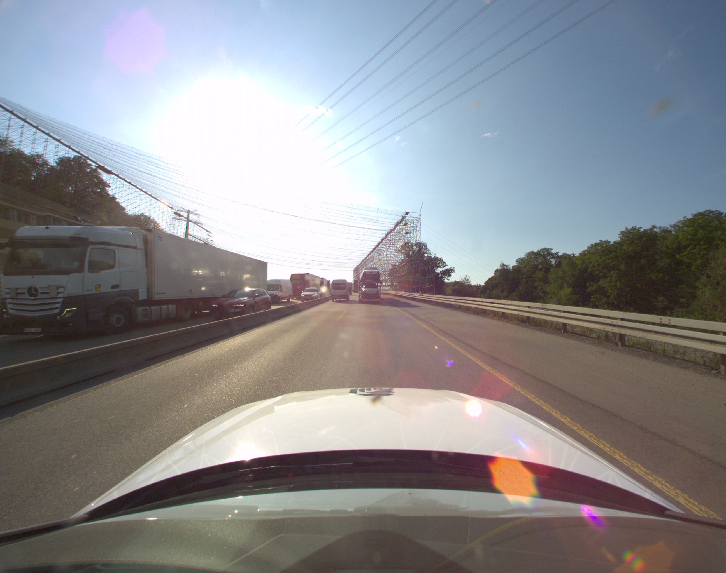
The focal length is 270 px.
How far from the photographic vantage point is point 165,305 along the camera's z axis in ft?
39.2

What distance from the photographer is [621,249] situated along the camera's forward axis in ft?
174

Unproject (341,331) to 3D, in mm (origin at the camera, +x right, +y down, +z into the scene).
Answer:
(-925, 1616, 9491)

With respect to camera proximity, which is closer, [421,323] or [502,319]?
[421,323]

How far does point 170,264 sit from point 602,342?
15880 millimetres

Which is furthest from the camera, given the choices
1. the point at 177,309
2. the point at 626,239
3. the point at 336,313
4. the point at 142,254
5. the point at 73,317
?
the point at 626,239

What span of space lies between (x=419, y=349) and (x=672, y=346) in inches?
230

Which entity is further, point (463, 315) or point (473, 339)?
point (463, 315)

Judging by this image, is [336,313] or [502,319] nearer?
[502,319]

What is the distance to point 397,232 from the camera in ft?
199

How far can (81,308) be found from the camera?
8378 mm

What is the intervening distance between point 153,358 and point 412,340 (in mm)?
6353

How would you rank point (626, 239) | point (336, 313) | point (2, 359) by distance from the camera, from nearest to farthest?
point (2, 359), point (336, 313), point (626, 239)

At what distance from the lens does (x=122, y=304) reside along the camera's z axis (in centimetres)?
1016

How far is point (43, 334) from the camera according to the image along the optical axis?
824 centimetres

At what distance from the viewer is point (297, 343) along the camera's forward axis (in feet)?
24.9

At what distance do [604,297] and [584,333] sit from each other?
6045cm

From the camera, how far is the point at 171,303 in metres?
12.6

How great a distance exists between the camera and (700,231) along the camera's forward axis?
43.8 m

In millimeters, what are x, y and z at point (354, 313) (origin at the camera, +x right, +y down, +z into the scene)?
(-808, 1718, 16286)

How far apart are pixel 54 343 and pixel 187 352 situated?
5.00 meters

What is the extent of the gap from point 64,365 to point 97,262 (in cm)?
690

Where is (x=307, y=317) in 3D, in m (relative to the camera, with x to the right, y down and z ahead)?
(-3.26, 1.73, 14.54)
